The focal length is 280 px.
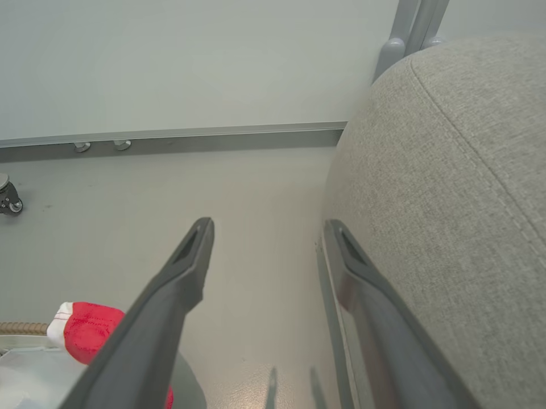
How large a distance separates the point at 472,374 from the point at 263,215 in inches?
16.62

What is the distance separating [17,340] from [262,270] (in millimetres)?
317

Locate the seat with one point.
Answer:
(492, 199)

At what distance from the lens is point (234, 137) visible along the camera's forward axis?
0.678 metres

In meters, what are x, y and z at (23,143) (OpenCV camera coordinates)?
(-0.552, -0.136, 0.575)

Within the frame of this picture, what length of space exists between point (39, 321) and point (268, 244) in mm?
383

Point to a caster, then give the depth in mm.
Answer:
[2,202], 494 mm

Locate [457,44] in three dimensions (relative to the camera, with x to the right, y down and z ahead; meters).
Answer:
(0.147, -0.127, 0.223)

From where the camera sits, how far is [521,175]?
0.449ft

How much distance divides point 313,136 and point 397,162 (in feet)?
1.643

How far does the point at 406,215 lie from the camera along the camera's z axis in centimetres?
17.7

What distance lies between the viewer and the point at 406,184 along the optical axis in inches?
7.21

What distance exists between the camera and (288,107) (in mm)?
553

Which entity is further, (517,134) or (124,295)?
(124,295)

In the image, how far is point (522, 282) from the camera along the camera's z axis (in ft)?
0.391

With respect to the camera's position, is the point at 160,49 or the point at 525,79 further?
the point at 160,49

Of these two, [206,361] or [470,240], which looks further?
[206,361]

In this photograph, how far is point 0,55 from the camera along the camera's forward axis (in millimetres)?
430

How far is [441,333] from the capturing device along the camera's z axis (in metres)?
0.141
